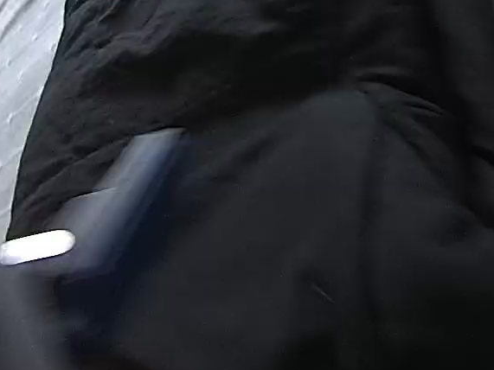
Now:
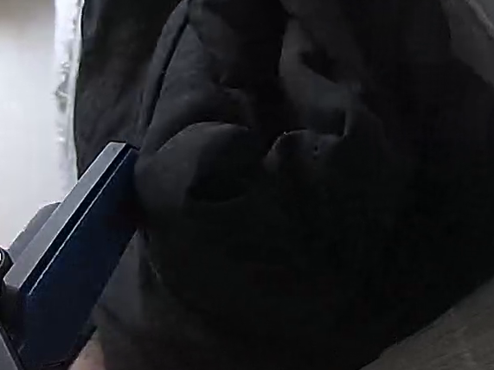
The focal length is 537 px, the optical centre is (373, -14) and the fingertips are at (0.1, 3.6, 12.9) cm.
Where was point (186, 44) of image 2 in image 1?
[397, 147]
